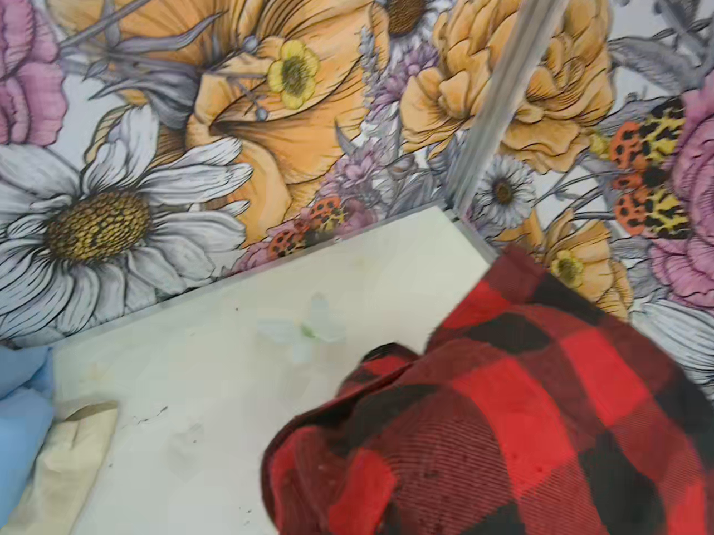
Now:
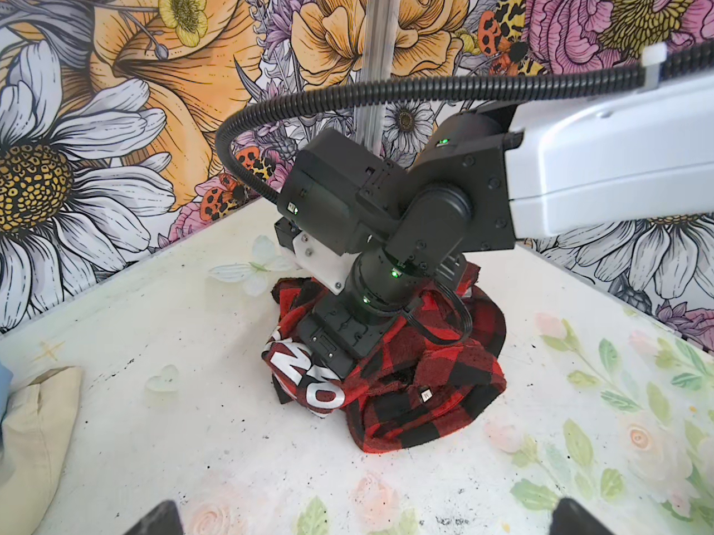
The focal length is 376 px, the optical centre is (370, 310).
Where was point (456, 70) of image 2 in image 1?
[575, 167]
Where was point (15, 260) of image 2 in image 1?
[86, 282]
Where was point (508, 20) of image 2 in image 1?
[653, 140]
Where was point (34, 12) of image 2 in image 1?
[143, 80]
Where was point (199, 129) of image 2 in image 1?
[283, 181]
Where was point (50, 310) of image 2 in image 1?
[109, 324]
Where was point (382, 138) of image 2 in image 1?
[474, 198]
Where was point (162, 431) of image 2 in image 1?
[174, 498]
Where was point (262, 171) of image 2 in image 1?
[338, 217]
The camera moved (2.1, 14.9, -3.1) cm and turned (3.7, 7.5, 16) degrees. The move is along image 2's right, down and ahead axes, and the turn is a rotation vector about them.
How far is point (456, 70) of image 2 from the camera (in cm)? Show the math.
Same point in image 1: (575, 167)
Lens distortion: small, but non-square pixels can throw off triangulation
Depth: about 62.1 cm
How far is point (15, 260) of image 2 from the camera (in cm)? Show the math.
Same point in image 1: (86, 282)
Lens distortion: small
Without the rotation = (86, 282) rotated by (-3.7, -7.5, -16) degrees = (6, 401)
Parallax in y = 401 - 260 = 141 px
Pixels from centre = 401 - 310 = 91 px
Depth = (focal length * move down - pixels from centre * move ahead) / parallax = (376 * 14.9 - 91 * (-3.1)) / 141 = (5602.4 - (-282.1)) / 141 = 5884.5 / 141 = 41.7 cm
